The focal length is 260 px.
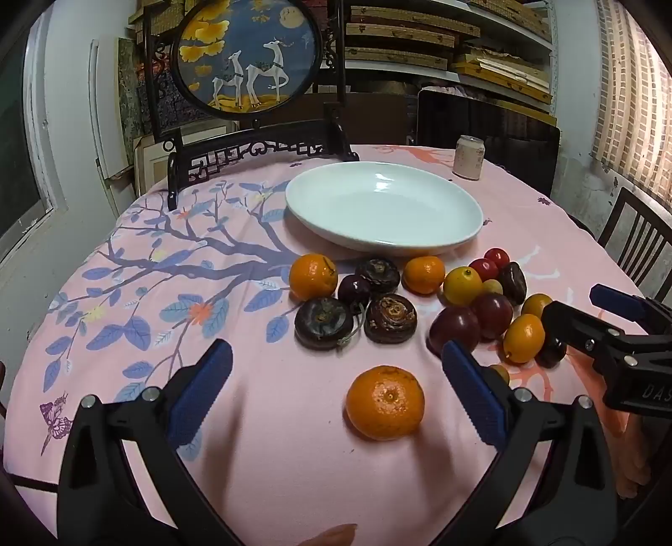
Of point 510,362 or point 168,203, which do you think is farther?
point 168,203

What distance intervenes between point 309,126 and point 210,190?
0.819ft

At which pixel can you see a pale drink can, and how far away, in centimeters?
(469,158), 45.5 centimeters

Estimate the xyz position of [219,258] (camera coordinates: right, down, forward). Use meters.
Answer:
(-0.128, -0.008, 0.264)

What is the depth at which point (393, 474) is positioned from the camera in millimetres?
108

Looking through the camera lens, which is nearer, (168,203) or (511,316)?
(511,316)

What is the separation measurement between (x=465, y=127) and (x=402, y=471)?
1357mm

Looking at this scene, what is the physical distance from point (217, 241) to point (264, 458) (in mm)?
248

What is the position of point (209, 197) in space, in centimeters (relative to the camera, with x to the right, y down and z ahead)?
(-21.7, -11.8, 39.7)

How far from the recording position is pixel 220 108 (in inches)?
15.14

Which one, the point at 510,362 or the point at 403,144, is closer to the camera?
the point at 510,362

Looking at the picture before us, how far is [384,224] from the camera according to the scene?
30.6 cm

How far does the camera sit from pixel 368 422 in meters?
0.12

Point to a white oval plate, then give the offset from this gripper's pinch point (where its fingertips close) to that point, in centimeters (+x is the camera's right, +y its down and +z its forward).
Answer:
(471, 210), offset (18.2, -10.9, 17.8)

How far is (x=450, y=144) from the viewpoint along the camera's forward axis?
108.8 centimetres

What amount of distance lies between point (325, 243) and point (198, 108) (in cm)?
36.2

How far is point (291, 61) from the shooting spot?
39.3 cm

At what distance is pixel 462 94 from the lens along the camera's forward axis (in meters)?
1.03

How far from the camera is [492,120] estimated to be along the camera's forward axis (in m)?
0.99
